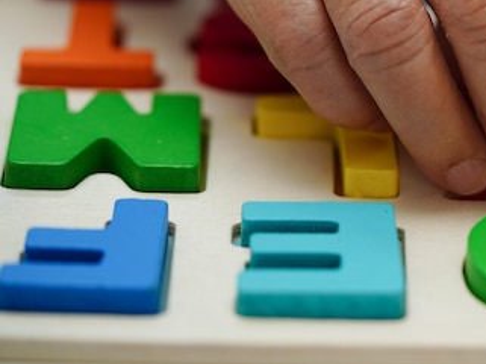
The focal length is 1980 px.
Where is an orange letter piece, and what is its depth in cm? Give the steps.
Pixel: (90, 55)
Edges: (20, 58), (152, 53)
Span in pixels = √((152 - 20)² + (58 - 53)²) = 132 px
Actual span ≈ 2.9 cm
Depth = focal length · actual span / span in pixels = 1980 · 2.9 / 132 = 43.5 cm
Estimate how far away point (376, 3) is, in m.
0.39
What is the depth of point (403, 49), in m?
0.38
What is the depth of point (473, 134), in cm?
39.6
